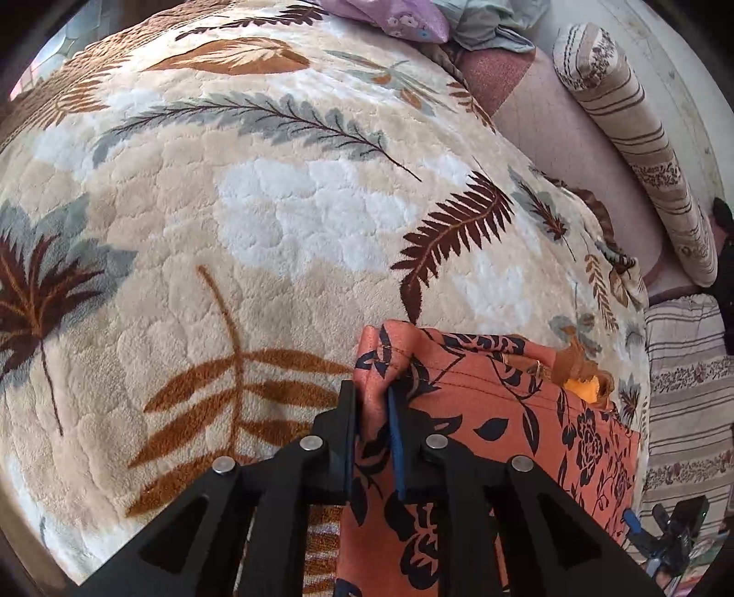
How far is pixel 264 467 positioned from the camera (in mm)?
69

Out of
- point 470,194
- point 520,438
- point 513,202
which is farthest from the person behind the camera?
point 513,202

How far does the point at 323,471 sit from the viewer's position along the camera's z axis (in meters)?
0.069

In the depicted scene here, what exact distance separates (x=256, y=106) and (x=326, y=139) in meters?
0.062

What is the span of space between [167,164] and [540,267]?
1.073 feet

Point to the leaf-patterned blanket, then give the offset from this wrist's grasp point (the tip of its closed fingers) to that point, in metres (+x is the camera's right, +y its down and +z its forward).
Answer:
(229, 229), offset (-0.066, -0.077, -0.008)

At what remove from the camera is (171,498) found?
0.071 metres

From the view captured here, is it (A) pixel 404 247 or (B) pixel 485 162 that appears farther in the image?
(B) pixel 485 162

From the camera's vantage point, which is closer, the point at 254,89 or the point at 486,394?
the point at 486,394

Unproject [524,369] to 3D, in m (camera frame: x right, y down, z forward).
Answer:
(0.113, 0.038, 0.175)

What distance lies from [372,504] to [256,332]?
0.279 feet

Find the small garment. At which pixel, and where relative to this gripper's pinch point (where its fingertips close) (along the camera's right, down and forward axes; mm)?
(496, 413), offset (70, 18, 3)

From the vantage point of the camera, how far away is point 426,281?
0.563 feet

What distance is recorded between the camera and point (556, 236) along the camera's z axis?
1.005ft

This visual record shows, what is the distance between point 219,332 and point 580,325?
1.193 feet

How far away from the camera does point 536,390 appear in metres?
0.157

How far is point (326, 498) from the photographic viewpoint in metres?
0.064

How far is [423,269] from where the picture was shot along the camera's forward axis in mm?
173

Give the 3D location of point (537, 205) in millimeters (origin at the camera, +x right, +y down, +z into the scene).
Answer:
(234, -151, 310)
